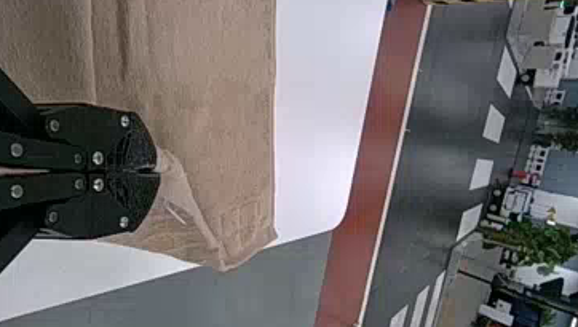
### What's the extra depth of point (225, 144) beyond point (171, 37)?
67 mm

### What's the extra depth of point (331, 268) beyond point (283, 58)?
2088 mm

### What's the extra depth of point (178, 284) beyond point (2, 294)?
1175 mm

